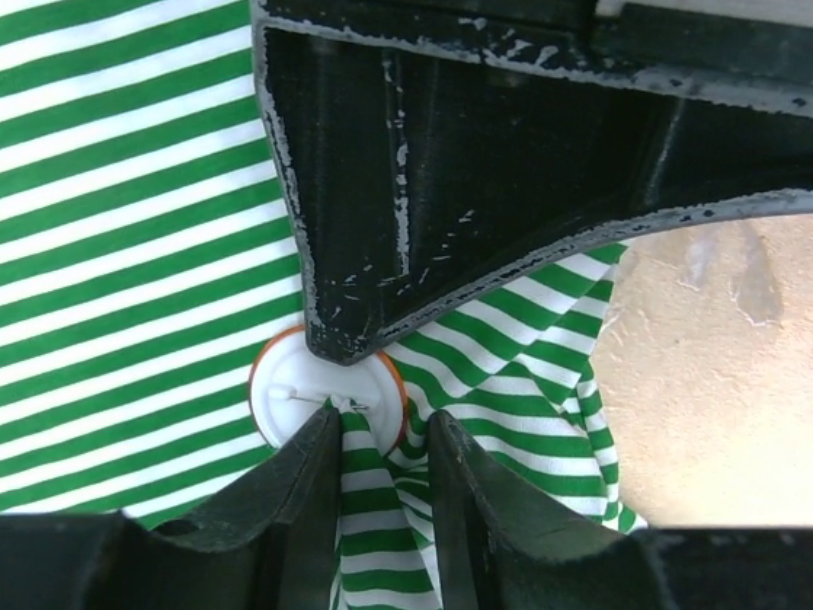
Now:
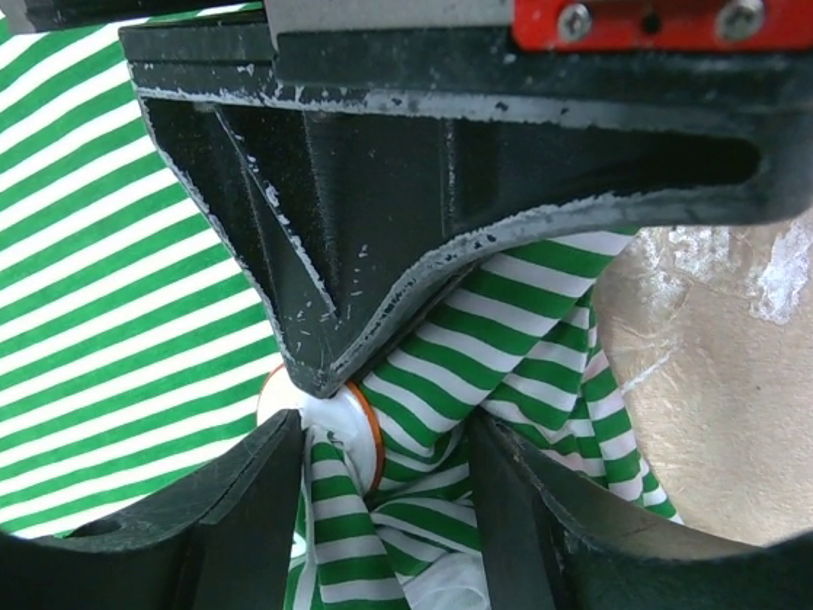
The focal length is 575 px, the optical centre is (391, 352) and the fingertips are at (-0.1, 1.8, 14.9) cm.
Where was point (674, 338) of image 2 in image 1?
[623, 301]
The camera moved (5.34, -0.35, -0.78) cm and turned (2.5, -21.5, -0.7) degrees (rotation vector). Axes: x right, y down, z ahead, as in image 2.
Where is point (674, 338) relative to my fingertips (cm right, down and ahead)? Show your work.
Match in image 1: (623, 301)
Lens distortion: small
Corrected for the turn = (623, 301) rotated by (-2.5, 21.5, 0.7) degrees = (935, 321)
Disparity in x = 935 - 674 = 261 px
Pixels from centre = 935 - 391 = 544 px
Depth = (focal length * move right - pixels from centre * move ahead) / disparity = (575 * 5.34 - 544 * (-0.78)) / 261 = (3070.5 - (-424.32)) / 261 = 3494.82 / 261 = 13.4 cm
Right of the camera = (x - centre x) * depth / focal length = (674 - 391) * 13.4 / 575 = 6.6 cm
Down from the camera = (y - centre y) * depth / focal length = (338 - 352) * 13.4 / 575 = -0.3 cm
Offset = (right, down, depth) - fingertips = (6.6, -0.3, 13.4) - (-0.1, 1.8, 14.9) = (6.7, -2.1, -1.5) cm
Would closing now pinch that exact spot? no
